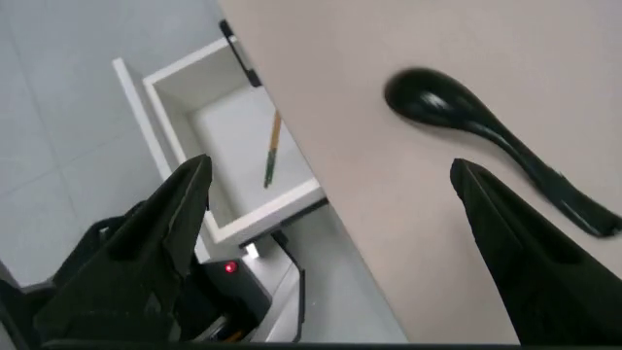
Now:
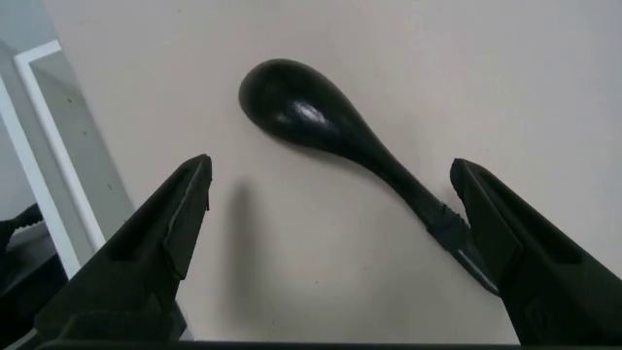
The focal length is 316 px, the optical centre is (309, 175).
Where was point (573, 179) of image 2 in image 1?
out of view
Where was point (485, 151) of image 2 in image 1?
[576, 124]
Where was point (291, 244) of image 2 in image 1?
[430, 196]
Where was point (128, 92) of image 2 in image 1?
[305, 94]
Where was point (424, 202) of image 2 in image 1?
[530, 163]
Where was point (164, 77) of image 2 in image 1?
[328, 82]
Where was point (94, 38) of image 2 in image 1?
[278, 58]
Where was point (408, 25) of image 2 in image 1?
[503, 31]
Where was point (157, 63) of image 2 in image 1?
[322, 73]
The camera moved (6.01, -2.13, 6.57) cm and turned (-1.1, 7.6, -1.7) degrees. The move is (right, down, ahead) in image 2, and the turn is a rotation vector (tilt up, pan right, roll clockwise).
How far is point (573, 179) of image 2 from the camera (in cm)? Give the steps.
Same point in image 1: out of view, so can't triangulate
Depth ≈ 18.0 cm
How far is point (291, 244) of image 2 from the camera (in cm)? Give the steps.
Same point in image 1: (430, 196)
Lens distortion: small
Without the rotation = (430, 196) rotated by (1.1, -7.6, 1.7) degrees = (383, 192)
Shift in x = 383 - 291 = 92 px
Pixels from centre = 383 - 309 = 74 px
Depth = (focal length × move right - pixels from centre × move ahead) / shift = (316 × 6.01 - 74 × 6.57) / 92 = (1899.16 - 486.18) / 92 = 1412.98 / 92 = 15.4 cm
